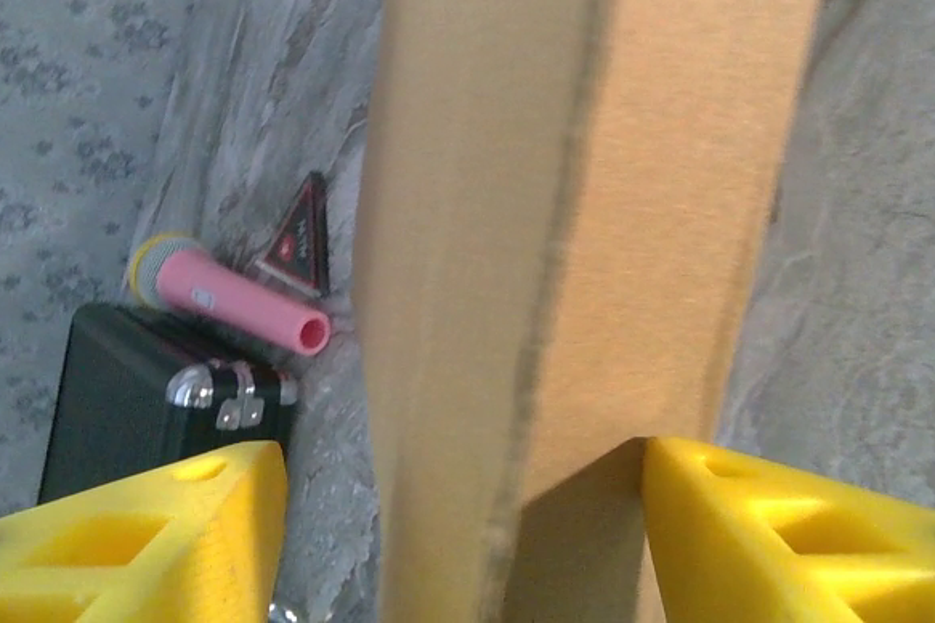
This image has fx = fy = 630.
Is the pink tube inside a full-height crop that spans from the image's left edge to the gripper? Yes
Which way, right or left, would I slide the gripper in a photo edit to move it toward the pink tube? Left
